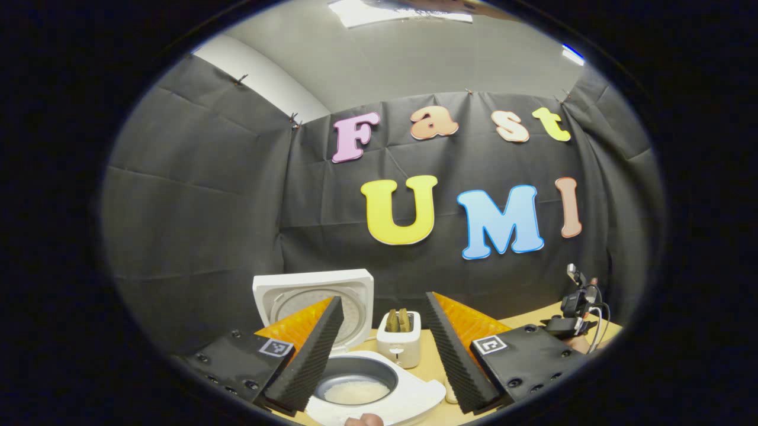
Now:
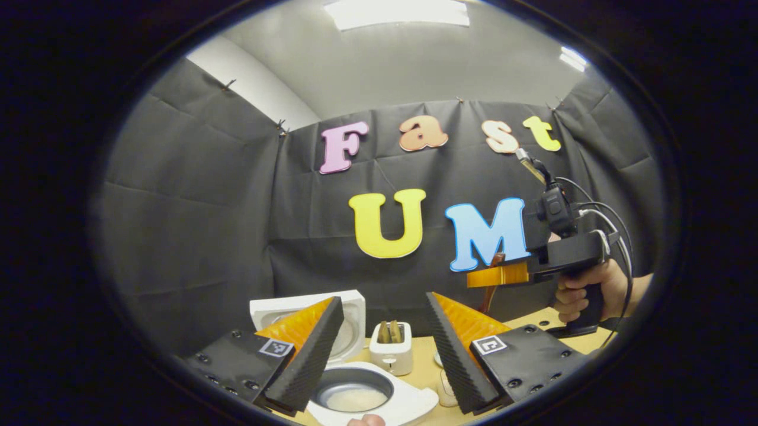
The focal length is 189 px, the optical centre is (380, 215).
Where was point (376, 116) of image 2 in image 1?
[387, 107]
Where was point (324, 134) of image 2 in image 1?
[337, 124]
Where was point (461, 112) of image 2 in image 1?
[470, 102]
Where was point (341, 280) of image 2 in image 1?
[351, 268]
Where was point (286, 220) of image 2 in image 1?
[298, 209]
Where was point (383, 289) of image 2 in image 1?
[393, 276]
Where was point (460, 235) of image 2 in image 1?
[472, 222]
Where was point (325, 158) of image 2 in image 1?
[337, 147]
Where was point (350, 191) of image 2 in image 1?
[362, 178]
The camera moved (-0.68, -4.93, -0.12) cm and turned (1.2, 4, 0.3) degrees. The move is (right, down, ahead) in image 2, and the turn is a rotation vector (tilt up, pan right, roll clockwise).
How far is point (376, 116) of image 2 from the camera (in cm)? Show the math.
Match in image 1: (387, 107)
Lens distortion: too large to triangulate
Depth ≈ 96.1 cm
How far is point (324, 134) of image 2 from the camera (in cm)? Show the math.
Match in image 1: (337, 124)
Lens distortion: too large to triangulate
Depth ≈ 100.2 cm
